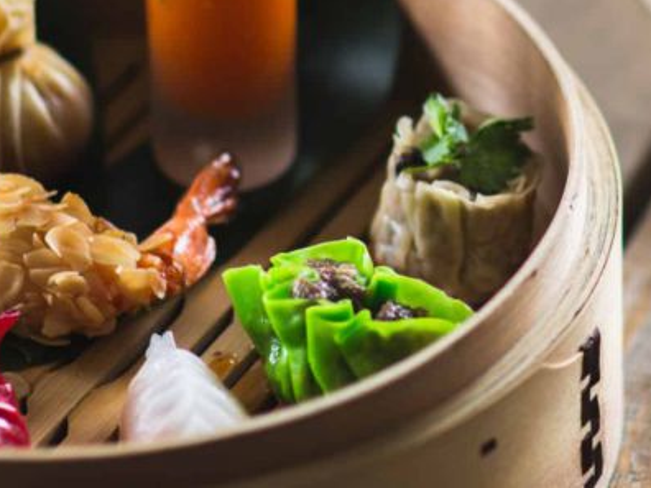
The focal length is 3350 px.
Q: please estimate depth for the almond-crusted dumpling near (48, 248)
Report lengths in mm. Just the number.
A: 788
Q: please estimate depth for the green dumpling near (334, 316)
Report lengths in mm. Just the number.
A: 748
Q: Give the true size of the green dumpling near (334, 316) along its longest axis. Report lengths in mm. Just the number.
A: 53
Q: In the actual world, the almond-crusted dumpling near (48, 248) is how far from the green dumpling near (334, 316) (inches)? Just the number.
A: 3.2
